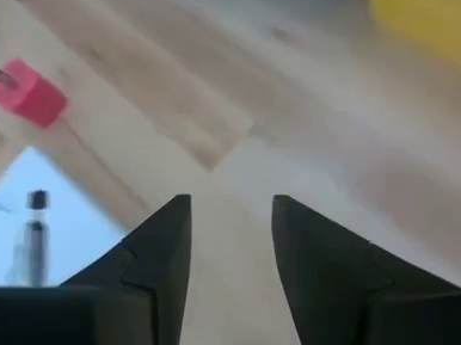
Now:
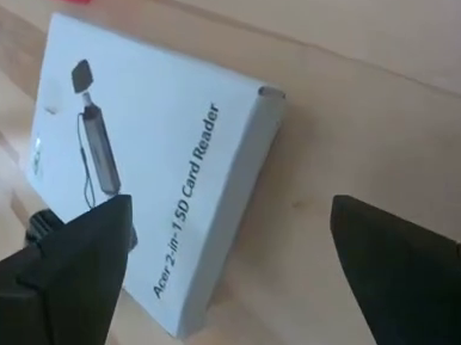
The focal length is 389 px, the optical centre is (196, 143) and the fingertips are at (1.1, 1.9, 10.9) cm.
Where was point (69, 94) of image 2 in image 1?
[21, 205]
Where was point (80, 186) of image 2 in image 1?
[4, 270]
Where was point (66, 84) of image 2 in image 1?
[22, 197]
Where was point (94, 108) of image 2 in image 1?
[44, 224]
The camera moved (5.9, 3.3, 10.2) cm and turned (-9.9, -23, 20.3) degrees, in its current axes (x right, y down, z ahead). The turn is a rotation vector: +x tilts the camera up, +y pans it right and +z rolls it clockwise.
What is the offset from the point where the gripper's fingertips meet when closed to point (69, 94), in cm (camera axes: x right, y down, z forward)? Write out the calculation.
Same point in image 1: (21, 205)
Lens distortion: small
Corrected for the turn = (21, 205) rotated by (9.9, 23, -20.3) degrees = (204, 161)
Parallax in x = 204 - 69 = 135 px
Pixels from centre = 204 - 196 = 8 px
Depth = (focal length * move right - pixels from centre * move ahead) / parallax = (389 * 5.9 - 8 * 10.2) / 135 = (2295.1 - 81.6) / 135 = 2213.5 / 135 = 16.4 cm
Right of the camera = (x - centre x) * depth / focal length = (69 - 196) * 16.4 / 389 = -5.4 cm
Down from the camera = (y - centre y) * depth / focal length = (94 - 143) * 16.4 / 389 = -2.1 cm
Offset = (right, down, depth) - fingertips = (-5.4, -2.1, 16.4) - (1.1, 1.9, 10.9) = (-6.5, -4.0, 5.5) cm
Between the fingers? no
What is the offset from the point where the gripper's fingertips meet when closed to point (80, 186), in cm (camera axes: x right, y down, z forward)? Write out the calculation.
Same point in image 1: (4, 270)
Lens distortion: small
Corrected for the turn = (4, 270) rotated by (9.9, 23, -20.3) degrees = (212, 217)
Parallax in x = 212 - 80 = 132 px
Pixels from centre = 212 - 196 = 16 px
Depth = (focal length * move right - pixels from centre * move ahead) / parallax = (389 * 5.9 - 16 * 10.2) / 132 = (2295.1 - 163.2) / 132 = 2131.9 / 132 = 16.2 cm
Right of the camera = (x - centre x) * depth / focal length = (80 - 196) * 16.2 / 389 = -4.8 cm
Down from the camera = (y - centre y) * depth / focal length = (186 - 143) * 16.2 / 389 = 1.8 cm
Offset = (right, down, depth) - fingertips = (-4.8, 1.8, 16.2) - (1.1, 1.9, 10.9) = (-5.9, -0.1, 5.3) cm
Between the fingers? no
